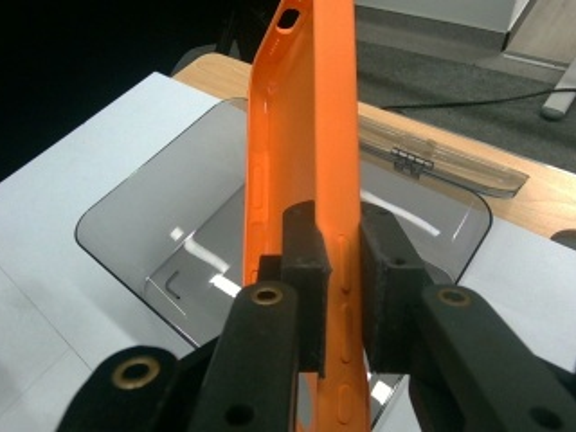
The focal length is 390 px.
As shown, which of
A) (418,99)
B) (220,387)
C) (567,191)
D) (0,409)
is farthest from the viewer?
(418,99)

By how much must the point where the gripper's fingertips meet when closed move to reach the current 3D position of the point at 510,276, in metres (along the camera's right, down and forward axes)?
(0.163, 0.041, 0.190)

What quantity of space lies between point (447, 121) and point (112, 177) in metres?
1.22

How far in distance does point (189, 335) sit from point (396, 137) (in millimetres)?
273

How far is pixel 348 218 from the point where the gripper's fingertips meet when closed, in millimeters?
20

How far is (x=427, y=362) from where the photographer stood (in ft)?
0.23

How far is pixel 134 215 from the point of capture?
1.025 feet

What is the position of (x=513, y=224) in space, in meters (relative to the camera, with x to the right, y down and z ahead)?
(0.194, 0.007, 0.329)

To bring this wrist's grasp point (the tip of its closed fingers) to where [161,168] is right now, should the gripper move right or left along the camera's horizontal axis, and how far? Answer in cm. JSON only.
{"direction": "left", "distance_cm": 11.1}

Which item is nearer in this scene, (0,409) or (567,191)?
(0,409)

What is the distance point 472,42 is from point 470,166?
1.48 metres

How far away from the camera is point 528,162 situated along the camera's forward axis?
0.39 m

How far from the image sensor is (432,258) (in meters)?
0.32

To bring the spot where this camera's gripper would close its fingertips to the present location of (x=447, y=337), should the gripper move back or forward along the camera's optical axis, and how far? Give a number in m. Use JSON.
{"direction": "back", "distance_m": 0.053}

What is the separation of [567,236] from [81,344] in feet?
1.40

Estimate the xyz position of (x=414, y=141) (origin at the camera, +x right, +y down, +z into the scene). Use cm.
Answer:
(13.5, -8.0, 41.3)

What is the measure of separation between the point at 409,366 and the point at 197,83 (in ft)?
1.85

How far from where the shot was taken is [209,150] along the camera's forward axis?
34.7 cm

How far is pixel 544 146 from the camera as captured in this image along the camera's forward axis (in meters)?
1.22

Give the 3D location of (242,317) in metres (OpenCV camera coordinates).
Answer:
(-0.008, 0.017, 0.065)

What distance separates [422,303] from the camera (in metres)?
0.07

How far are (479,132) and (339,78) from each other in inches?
54.34

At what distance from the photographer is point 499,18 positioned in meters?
1.46

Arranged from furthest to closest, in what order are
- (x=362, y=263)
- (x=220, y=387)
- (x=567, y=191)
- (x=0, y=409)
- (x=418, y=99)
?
(x=418, y=99)
(x=567, y=191)
(x=0, y=409)
(x=362, y=263)
(x=220, y=387)

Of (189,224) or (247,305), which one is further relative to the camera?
(189,224)

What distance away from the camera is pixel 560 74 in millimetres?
1418

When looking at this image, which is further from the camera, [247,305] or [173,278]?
[173,278]
